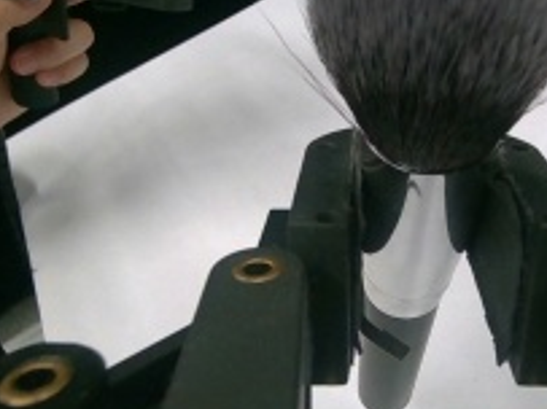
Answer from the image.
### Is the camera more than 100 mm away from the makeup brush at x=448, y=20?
Nope

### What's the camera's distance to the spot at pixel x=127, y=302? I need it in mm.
319 mm

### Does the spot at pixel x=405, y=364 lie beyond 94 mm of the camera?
Yep

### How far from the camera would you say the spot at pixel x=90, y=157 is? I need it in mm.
458 mm

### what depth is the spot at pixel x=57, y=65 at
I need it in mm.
343 mm

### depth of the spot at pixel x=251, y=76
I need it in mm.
451 mm

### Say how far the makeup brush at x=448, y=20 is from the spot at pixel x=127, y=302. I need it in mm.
286 mm

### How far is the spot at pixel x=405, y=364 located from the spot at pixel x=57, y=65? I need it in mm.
276 mm

